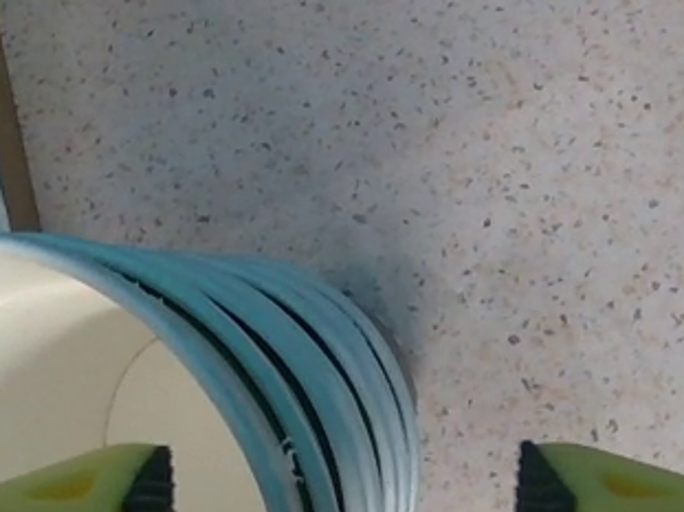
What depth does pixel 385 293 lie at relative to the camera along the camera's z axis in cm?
30.3

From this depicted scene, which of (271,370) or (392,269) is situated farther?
(392,269)

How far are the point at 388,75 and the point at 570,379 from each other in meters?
0.12

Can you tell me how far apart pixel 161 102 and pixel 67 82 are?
0.133ft

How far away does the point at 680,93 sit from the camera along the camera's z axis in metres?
0.28

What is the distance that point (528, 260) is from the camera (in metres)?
0.29

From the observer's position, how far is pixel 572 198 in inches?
11.45

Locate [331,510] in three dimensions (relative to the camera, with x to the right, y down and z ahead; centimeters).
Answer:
(-0.1, 3.2, 11.1)

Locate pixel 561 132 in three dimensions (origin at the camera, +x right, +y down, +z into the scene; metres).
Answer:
(0.075, -0.042, 0.292)

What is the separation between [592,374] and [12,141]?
22.4cm

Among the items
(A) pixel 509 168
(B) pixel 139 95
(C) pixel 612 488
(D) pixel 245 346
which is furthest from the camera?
(B) pixel 139 95

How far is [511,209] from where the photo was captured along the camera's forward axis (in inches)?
11.60

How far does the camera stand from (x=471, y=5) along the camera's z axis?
0.978ft

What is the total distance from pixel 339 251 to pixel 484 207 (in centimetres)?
5.3

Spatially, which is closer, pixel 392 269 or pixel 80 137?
pixel 392 269

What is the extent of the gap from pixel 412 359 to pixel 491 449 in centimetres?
3.9

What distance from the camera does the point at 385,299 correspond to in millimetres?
303

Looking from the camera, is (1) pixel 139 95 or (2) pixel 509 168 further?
(1) pixel 139 95

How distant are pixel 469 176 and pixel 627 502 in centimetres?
22.7

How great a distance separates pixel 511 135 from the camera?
295 mm

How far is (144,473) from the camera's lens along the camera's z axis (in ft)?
0.28

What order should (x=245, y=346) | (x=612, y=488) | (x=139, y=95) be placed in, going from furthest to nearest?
1. (x=139, y=95)
2. (x=245, y=346)
3. (x=612, y=488)

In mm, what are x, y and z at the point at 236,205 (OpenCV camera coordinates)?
(-38, -19, 313)
